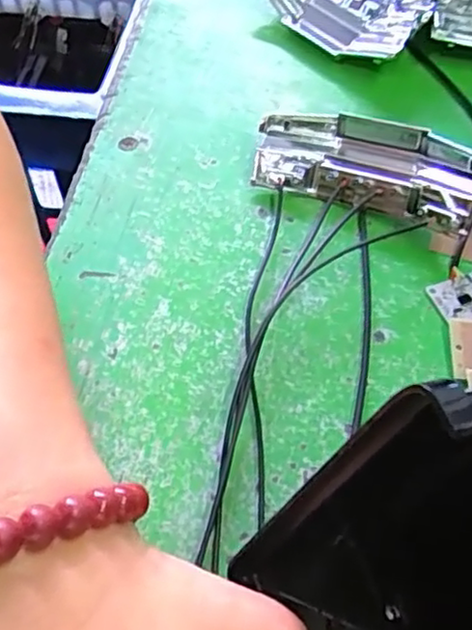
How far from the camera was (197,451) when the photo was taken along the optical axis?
236 mm

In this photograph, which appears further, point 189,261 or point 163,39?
point 163,39

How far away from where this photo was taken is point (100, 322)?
0.263 metres

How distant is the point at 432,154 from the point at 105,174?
14.7cm

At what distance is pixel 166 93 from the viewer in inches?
13.48

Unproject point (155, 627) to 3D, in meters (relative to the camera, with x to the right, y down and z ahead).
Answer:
(-0.016, 0.063, 0.136)

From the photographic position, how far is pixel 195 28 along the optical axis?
37.3 centimetres

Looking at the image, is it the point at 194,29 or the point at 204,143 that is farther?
the point at 194,29

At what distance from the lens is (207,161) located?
31.4cm

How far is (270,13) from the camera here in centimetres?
37.0

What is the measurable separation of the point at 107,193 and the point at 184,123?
5.9 cm

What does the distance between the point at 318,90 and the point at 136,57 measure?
102mm

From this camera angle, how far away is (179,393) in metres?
0.248

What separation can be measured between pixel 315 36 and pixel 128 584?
0.308 m

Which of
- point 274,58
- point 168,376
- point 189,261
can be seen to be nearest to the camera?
point 168,376

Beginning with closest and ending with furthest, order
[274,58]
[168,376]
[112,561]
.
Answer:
[112,561]
[168,376]
[274,58]

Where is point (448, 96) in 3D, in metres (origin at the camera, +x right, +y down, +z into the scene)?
(0.108, -0.111, 0.338)

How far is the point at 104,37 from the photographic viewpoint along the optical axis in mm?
1003

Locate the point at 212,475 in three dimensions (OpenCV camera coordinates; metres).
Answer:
(-0.008, 0.055, 0.231)

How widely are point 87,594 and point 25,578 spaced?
0.042 feet

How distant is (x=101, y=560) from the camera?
0.455 feet

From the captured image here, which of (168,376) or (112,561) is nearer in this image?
(112,561)

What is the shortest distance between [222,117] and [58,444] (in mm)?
221
